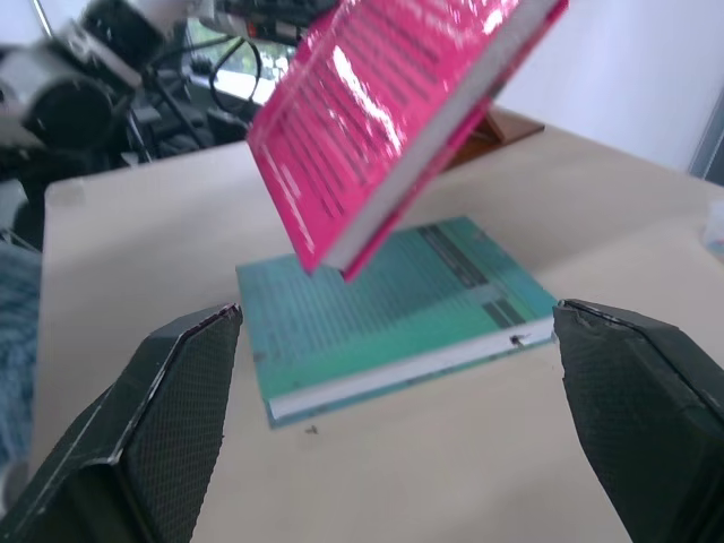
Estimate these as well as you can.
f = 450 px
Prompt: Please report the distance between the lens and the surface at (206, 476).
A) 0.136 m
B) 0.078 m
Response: B

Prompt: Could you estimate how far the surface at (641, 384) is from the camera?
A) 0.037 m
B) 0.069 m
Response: B

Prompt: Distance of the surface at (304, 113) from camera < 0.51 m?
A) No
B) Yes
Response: B

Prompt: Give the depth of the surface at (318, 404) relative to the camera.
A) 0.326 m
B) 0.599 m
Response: A

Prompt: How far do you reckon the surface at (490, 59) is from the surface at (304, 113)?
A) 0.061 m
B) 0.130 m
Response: B

